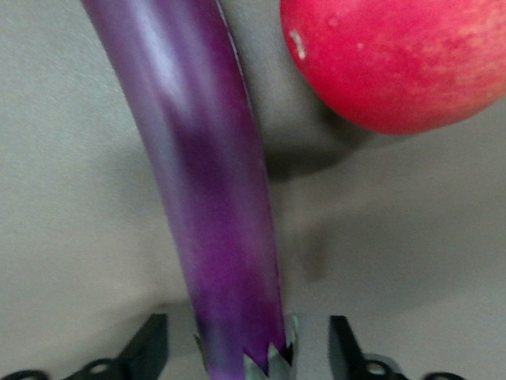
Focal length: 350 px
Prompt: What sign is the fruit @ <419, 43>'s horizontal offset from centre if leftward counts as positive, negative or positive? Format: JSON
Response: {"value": "negative"}

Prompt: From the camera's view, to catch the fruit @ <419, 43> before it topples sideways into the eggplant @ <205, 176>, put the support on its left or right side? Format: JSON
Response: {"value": "left"}

